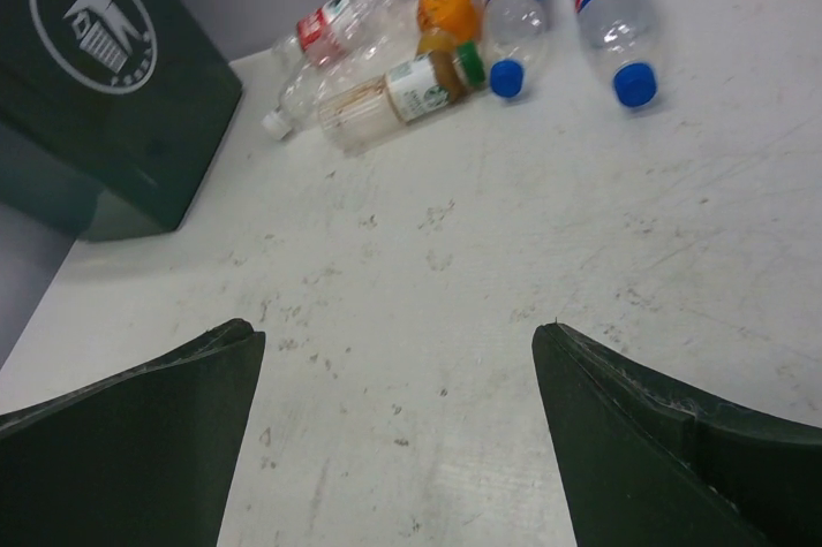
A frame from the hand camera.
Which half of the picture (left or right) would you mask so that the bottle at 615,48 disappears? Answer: right
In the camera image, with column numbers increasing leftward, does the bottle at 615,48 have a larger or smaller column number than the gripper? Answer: smaller
